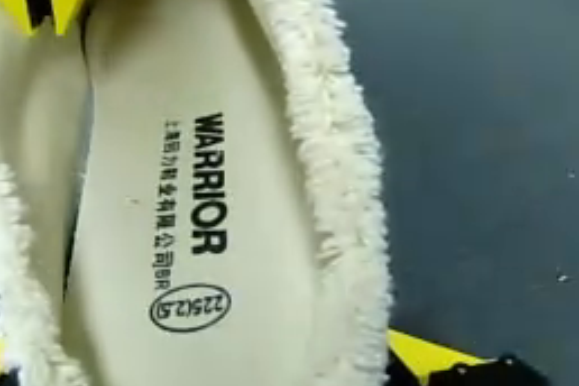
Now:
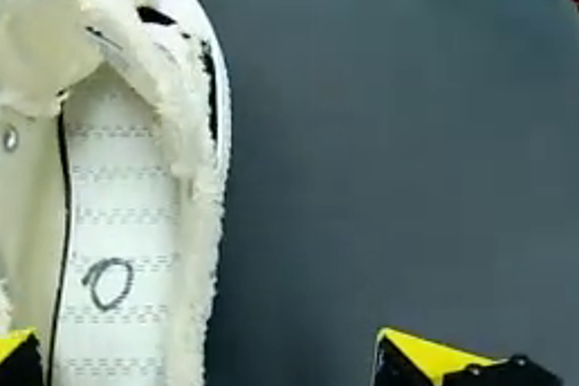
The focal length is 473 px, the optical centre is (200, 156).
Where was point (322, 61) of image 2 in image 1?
out of view
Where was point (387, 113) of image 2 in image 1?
[469, 1]
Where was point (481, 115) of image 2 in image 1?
out of view
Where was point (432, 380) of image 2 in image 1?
on the gripper
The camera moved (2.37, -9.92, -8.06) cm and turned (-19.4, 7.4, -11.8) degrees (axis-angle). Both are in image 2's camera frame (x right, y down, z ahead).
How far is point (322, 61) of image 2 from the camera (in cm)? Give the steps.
Match in image 1: out of view, so can't triangulate
Estimated depth ≈ 29.2 cm
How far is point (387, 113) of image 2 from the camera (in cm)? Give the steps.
Match in image 1: (469, 1)
Lens distortion: too large to triangulate
Estimated depth ≈ 28.1 cm
